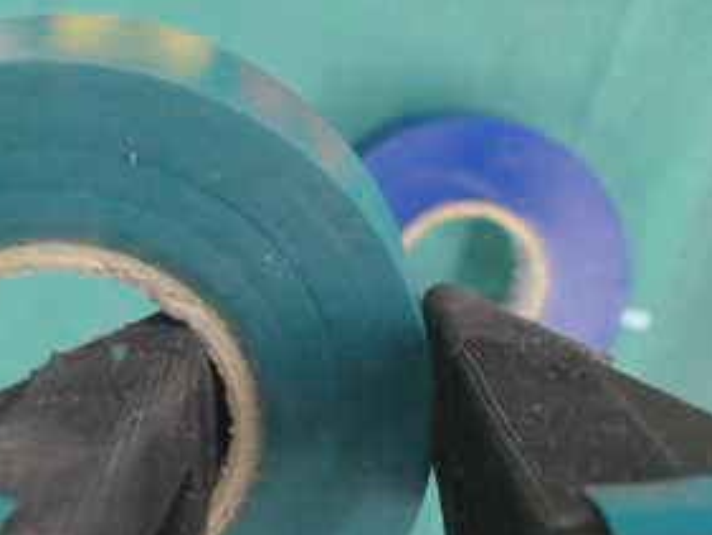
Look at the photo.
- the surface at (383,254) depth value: 15 cm.
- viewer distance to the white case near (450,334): Not visible.
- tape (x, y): (57,214)
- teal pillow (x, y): Not in view.
